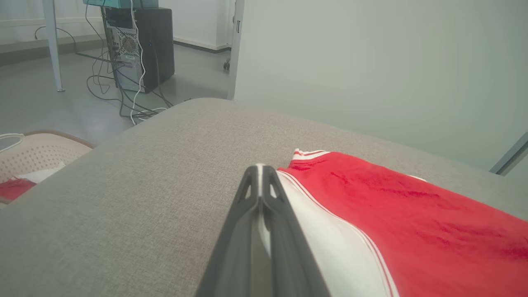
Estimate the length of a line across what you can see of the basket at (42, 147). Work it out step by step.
True span: about 11.9 cm
Edge pixels: (38, 131), (48, 168)
Span in the image = sqrt((48 - 38)^2 + (168 - 131)^2) = 38 px
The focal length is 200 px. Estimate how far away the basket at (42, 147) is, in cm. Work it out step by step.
Distance = focal length * true span / span in the image = 200 * 11.9 / 38 = 62.6 cm
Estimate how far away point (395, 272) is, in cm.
16.9
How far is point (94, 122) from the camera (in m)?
0.988
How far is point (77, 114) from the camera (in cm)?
101.8
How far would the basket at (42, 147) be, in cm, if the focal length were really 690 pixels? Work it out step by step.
Distance = focal length * true span / span in the image = 690 * 11.9 / 38 = 216.1 cm
